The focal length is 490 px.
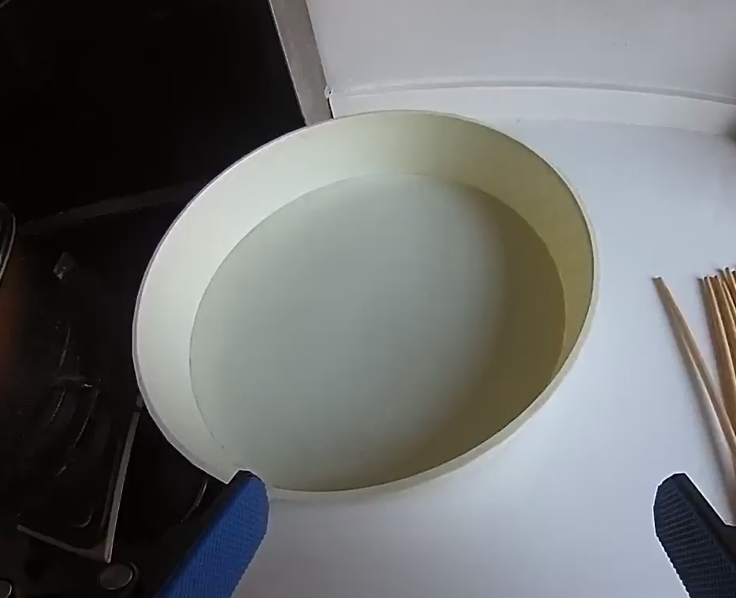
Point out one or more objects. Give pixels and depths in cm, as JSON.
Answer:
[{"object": "round cream basin", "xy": [563, 224], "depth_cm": 28.3}]

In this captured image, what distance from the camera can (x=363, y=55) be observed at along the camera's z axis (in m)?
0.428

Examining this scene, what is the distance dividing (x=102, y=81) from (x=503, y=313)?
0.409 meters

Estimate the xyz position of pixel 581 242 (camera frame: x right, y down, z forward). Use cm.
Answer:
(12.4, -3.5, 26.3)

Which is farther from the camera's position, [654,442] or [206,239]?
[206,239]

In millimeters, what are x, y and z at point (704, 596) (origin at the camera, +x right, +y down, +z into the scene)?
(63, 58, 63)

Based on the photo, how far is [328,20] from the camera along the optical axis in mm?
400

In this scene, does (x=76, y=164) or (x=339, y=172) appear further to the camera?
(x=76, y=164)

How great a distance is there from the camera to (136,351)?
260mm

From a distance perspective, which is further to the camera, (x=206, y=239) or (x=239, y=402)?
(x=206, y=239)

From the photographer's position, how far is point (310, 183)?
1.260 ft

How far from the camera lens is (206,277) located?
1.156 feet

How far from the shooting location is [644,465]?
0.775ft

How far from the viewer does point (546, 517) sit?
0.235 metres

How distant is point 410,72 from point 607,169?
8.27 inches

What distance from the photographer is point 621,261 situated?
32.5 cm

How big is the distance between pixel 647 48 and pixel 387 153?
0.275m

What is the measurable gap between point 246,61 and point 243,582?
1.235 ft
